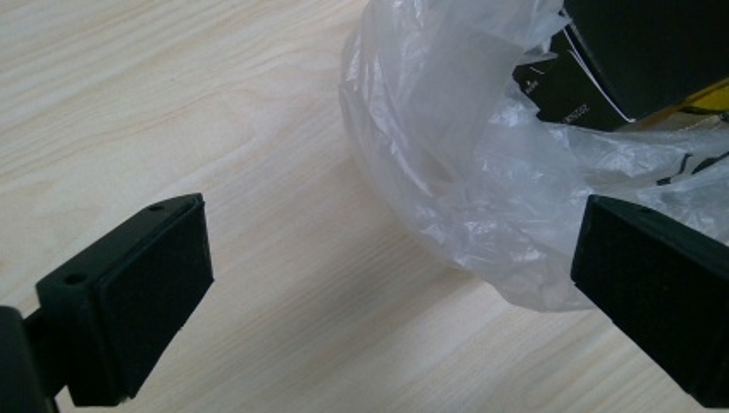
1. is pixel (141, 18) closer than 40 centimeters to the camera
[1] Yes
[2] No
1
2. Give the depth of pixel (122, 329) relative to the camera.
[1] 3.7 centimeters
[2] 2.2 centimeters
[3] 6.3 centimeters
[4] 10.6 centimeters
3
3. Pixel (332, 370) vs pixel (234, 28): is the first one farther from the camera?
[1] No
[2] Yes
1
4. How far off is pixel (398, 284) from whoever took this picture?
[1] 6.2 centimeters
[2] 25.0 centimeters
[3] 15.7 centimeters
[4] 9.9 centimeters
3
5. From this vantage point, how far off is pixel (673, 255)?
[1] 4.2 centimeters
[2] 2.6 centimeters
[3] 6.7 centimeters
3
6. Where along the depth axis is pixel (128, 262), counting from the camera?
[1] 6.4 centimeters
[2] 2.8 centimeters
[3] 4.2 centimeters
[4] 9.8 centimeters
1
